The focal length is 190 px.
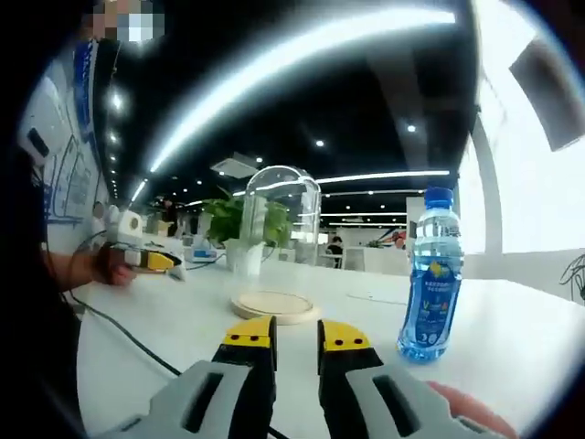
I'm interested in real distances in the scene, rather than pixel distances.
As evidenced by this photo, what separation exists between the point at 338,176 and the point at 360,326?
4.18 meters

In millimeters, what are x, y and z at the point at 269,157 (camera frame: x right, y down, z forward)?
(-659, -1429, 3878)

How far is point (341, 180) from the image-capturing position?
4.39m

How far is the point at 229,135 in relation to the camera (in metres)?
3.20

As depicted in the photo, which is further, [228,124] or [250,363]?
[228,124]

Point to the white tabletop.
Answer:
[512, 338]

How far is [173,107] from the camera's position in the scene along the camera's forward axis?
7.177 feet

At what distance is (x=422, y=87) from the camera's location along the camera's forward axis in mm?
1627

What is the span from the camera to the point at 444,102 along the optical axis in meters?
1.70

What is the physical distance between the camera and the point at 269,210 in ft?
1.08

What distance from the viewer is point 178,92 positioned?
192.3 centimetres

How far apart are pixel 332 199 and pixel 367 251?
422.7 cm

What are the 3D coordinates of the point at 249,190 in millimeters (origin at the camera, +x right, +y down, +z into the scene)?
(-90, -62, 334)

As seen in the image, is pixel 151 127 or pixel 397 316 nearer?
pixel 397 316

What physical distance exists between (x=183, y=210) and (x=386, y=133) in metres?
5.48

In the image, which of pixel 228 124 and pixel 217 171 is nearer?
pixel 228 124

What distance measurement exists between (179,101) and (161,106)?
42.2 centimetres

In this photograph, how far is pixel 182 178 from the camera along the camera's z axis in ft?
15.69
